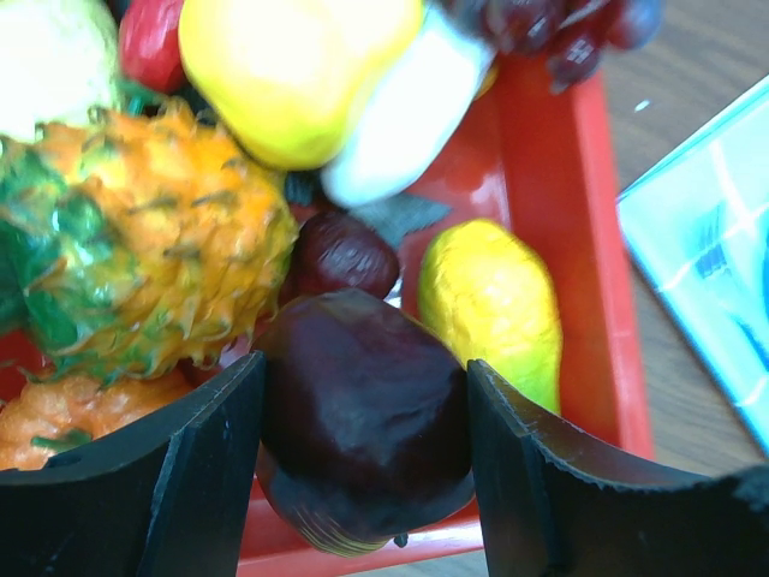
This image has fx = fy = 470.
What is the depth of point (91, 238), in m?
0.134
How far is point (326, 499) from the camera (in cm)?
12.4
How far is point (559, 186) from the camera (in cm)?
21.3
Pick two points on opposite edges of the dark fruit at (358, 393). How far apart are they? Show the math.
Actual span: about 8.1 cm
Edges: (352, 288), (369, 551)
Span in the image = sqrt((369 - 352)^2 + (551 - 288)^2) = 264 px
